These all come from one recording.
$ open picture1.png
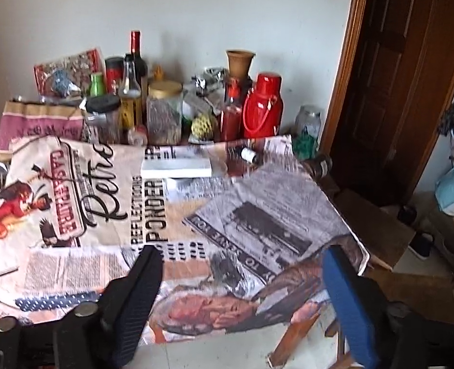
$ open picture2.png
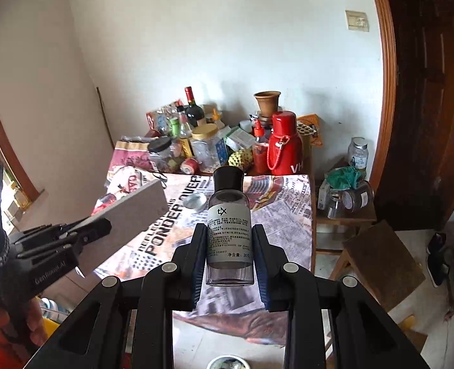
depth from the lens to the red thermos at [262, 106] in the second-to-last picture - 29 inches
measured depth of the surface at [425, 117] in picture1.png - 58 inches
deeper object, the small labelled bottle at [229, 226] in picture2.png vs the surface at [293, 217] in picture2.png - The surface at [293, 217] in picture2.png
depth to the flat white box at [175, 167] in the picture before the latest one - 26 inches
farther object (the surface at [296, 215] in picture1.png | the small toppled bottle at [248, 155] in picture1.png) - The small toppled bottle at [248, 155] in picture1.png
